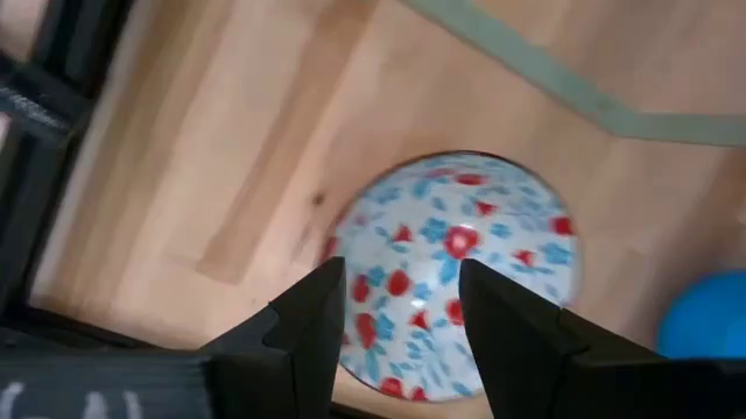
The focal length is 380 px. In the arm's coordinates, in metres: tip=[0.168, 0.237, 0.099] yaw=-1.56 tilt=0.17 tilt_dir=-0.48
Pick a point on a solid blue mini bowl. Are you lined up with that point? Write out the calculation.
Solid blue mini bowl: pixel (703, 329)
Spot straight below the gripper: (380, 214)
Gap right in the image ~ 0.203 m
Gap up in the image ~ -0.077 m
Image right, in the arm's axes = (cos(yaw), sin(yaw)) = (cos(-1.56), sin(-1.56)) = (0.011, -1.000)
Image up, in the arm's axes = (-sin(yaw), cos(yaw)) = (1.000, 0.011)
Move = gap right * image right + gap up * image up = 0.203 * (0.011, -1.000) + (-0.077) * (1.000, 0.011) = (-0.075, -0.204) m
Goal = tip + move = (0.168, 0.237) + (-0.075, -0.204) = (0.093, 0.033) m
Distance to move = sqrt((-0.075)**2 + (-0.204)**2) = 0.217 m
Lined up (within 0.02 m)? 0.217 >= 0.02, so no
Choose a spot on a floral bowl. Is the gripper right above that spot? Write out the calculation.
Floral bowl: pixel (457, 207)
Spot straight below the gripper: (380, 214)
Gap right in the image ~ 0.040 m
Gap up in the image ~ 0.005 m
Image right, in the arm's axes = (cos(yaw), sin(yaw)) = (cos(-1.56), sin(-1.56)) = (0.011, -1.000)
Image up, in the arm's axes = (-sin(yaw), cos(yaw)) = (1.000, 0.011)
Move = gap right * image right + gap up * image up = 0.040 * (0.011, -1.000) + 0.005 * (1.000, 0.011) = (0.005, -0.040) m
Goal = tip + move = (0.168, 0.237) + (0.005, -0.040) = (0.173, 0.197) m
Distance to move = sqrt(0.005**2 + (-0.040)**2) = 0.040 m
Lined up (within 0.02 m)? 0.040 >= 0.02, so no
